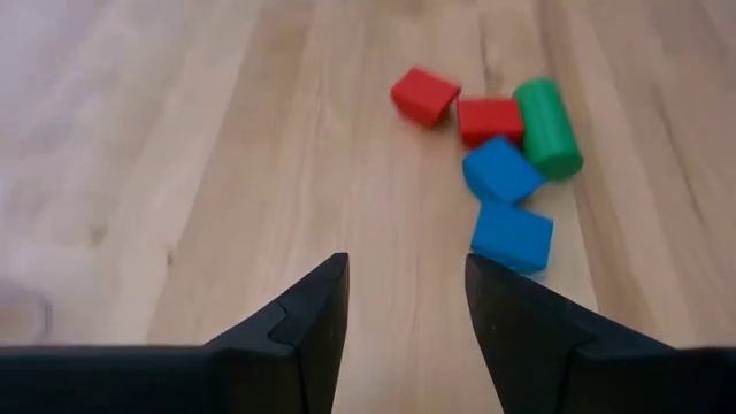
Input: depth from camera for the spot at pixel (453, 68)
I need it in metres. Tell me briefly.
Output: Approximately 0.281 m.
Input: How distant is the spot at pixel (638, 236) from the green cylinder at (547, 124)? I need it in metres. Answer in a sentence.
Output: The distance is about 0.082 m.
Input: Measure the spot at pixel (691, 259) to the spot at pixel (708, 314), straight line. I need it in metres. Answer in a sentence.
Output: That's roughly 0.030 m.
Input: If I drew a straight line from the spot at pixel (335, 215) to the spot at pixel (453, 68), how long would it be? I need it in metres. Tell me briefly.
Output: ~0.151 m
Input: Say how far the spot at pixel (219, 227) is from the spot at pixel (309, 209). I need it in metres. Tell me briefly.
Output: Roughly 0.054 m in a straight line.
